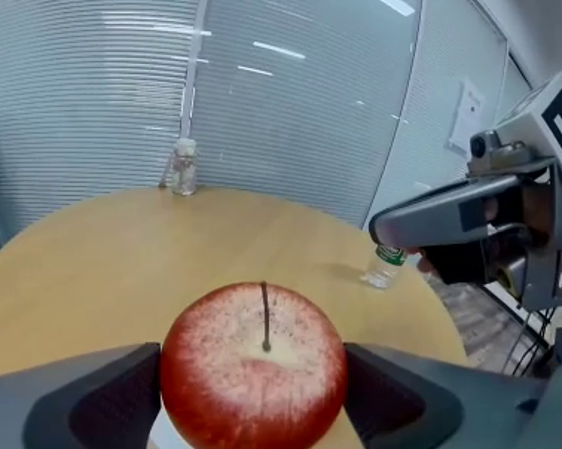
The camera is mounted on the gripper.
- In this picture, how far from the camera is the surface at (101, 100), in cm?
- 69.7cm
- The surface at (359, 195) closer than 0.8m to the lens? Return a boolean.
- false
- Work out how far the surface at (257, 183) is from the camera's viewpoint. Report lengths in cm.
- 107.4cm
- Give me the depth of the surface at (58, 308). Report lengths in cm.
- 20.5cm
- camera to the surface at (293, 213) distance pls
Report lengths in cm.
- 77.4cm
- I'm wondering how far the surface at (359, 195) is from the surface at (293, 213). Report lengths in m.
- 0.682m
